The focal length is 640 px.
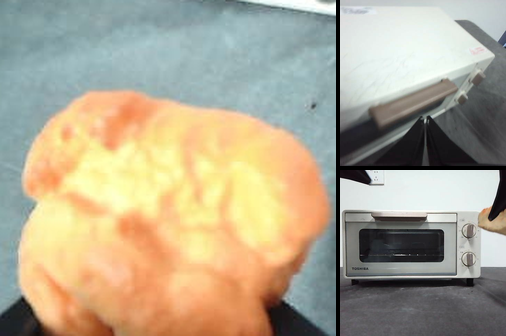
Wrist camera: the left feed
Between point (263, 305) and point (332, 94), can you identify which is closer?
point (263, 305)

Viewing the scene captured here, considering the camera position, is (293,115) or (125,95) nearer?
(125,95)

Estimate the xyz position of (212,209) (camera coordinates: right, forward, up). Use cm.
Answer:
(0.7, 10.0, -0.6)

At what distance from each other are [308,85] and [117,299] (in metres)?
0.225

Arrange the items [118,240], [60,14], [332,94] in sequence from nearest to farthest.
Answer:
[118,240]
[332,94]
[60,14]

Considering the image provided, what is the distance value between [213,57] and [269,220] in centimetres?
22.4

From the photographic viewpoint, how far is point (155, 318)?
9.3cm

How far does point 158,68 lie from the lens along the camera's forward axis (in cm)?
31.9

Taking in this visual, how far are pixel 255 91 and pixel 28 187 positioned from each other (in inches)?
8.25

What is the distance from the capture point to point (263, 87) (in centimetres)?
30.3

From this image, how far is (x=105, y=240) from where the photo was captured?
0.314 feet

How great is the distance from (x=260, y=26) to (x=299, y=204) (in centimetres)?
22.8

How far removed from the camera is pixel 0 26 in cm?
35.0

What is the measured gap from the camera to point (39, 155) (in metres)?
0.107

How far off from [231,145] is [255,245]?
17mm

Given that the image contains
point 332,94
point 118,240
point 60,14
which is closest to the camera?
point 118,240

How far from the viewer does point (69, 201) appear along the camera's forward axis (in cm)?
10.1

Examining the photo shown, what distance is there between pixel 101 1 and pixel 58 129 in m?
0.249

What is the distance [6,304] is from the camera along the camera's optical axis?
0.957ft

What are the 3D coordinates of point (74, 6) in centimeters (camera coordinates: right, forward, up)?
(-5.1, 34.4, 8.8)

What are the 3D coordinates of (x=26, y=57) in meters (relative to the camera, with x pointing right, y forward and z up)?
(-0.076, 0.339, 0.059)

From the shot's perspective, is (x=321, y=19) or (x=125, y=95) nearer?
(x=125, y=95)

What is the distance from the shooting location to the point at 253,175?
101 millimetres
